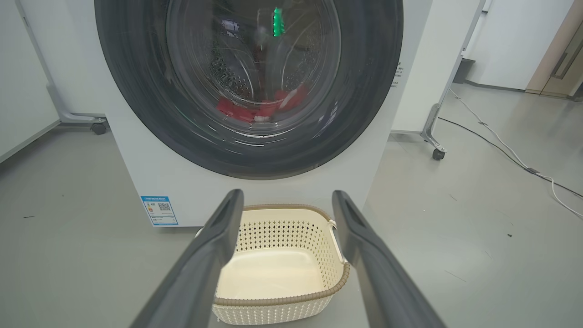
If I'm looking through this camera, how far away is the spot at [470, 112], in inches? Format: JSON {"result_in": 66.2}
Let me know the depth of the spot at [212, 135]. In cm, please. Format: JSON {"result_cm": 42.1}
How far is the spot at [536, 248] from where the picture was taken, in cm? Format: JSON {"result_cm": 63.9}
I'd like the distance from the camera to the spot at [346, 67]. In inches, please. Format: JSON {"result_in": 14.9}
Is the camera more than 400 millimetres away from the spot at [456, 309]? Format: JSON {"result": true}
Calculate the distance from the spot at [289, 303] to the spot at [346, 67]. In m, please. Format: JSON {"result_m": 0.391}
